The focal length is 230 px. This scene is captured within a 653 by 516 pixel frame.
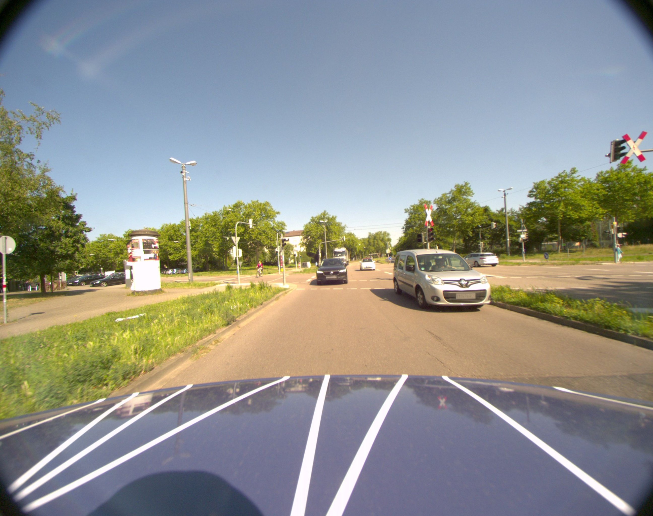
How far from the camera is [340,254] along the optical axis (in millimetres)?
47007

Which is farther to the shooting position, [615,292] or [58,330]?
[615,292]

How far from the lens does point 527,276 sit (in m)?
13.2

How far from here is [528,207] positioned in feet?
126

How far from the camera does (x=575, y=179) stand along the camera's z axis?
35.6 m

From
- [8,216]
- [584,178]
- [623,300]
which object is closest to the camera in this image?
[623,300]

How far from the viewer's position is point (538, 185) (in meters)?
37.0

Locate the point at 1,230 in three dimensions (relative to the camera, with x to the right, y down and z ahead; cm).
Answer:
(-1968, -180, 1385)

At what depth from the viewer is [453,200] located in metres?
47.8

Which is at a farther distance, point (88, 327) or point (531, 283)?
point (531, 283)

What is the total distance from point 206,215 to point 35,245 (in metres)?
53.4

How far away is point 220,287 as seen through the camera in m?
18.2

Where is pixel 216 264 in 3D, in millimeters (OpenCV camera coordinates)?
(-36717, 1426, 75334)

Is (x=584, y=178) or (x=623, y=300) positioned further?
(x=584, y=178)

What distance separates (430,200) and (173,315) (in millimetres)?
57426

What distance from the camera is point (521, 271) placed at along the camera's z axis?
50.6 ft

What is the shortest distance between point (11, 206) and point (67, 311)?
9128mm

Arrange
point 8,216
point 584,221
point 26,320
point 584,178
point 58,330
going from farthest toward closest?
point 584,221 > point 584,178 > point 8,216 > point 26,320 > point 58,330

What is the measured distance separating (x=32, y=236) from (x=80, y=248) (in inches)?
97.2

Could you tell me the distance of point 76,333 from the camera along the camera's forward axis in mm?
5956

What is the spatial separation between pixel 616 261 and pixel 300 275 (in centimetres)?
2767

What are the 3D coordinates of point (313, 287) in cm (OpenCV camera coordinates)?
(-86, 164, 1381)

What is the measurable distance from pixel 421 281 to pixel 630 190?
50300 millimetres
